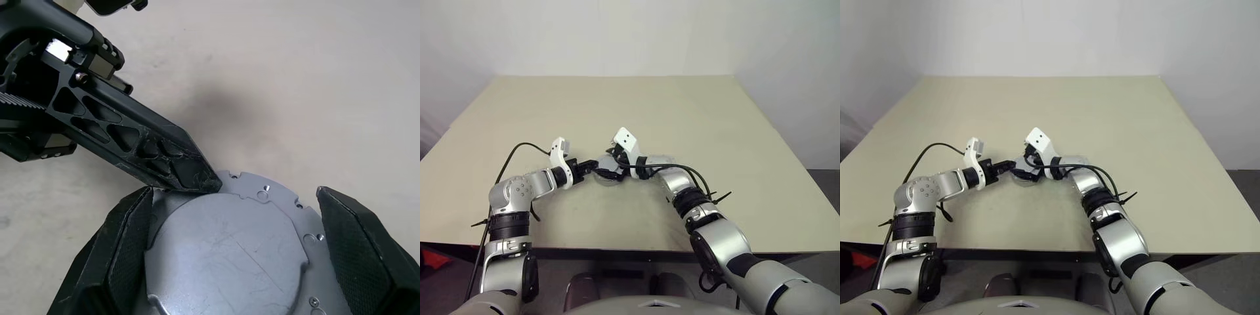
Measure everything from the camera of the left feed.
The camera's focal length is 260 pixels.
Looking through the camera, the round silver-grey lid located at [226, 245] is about 8.9 centimetres away.
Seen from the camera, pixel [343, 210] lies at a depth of 8.2 centimetres.
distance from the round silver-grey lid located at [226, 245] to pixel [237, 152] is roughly 10.6 centimetres
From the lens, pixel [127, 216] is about 7.8 centimetres away.
